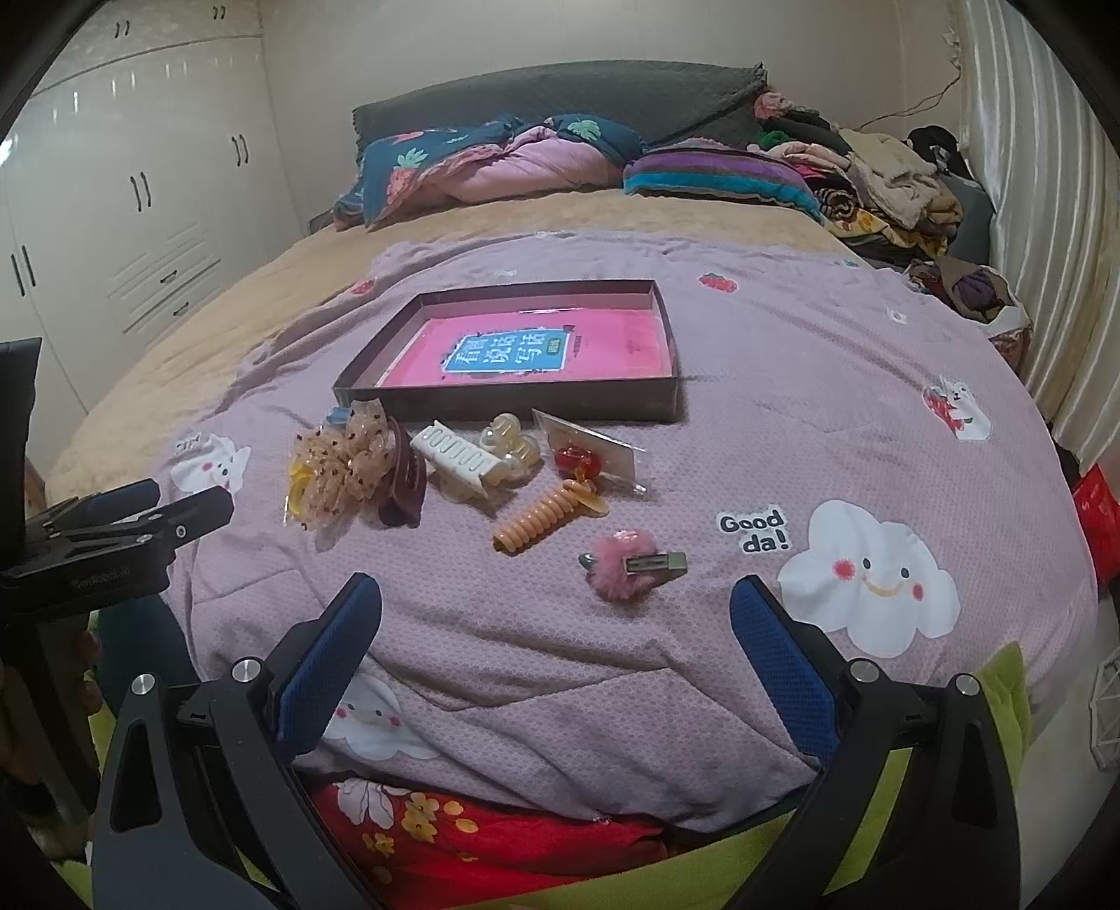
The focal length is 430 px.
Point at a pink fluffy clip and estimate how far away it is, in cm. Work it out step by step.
Pixel: (608, 576)
Edges: (623, 530), (623, 600)
Size in the image = 600 - 530 = 70 px
True size ≈ 3.9 cm
Distance from the camera = focal length · true size / size in the image = 430 · 3.9 / 70 = 24.0 cm
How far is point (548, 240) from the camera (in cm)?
72.3
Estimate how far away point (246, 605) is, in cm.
24.5
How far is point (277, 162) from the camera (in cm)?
189.3
